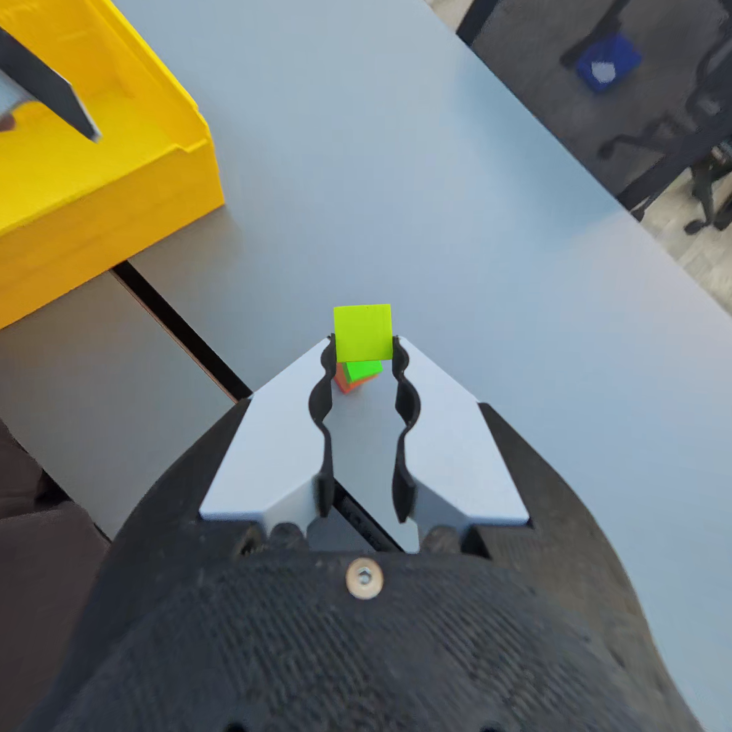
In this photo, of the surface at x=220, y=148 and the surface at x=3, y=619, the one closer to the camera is the surface at x=3, y=619.
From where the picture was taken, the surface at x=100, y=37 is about 31.7 cm away.
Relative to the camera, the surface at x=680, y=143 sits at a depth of 44.1 cm.
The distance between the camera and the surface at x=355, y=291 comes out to 36.8 cm.
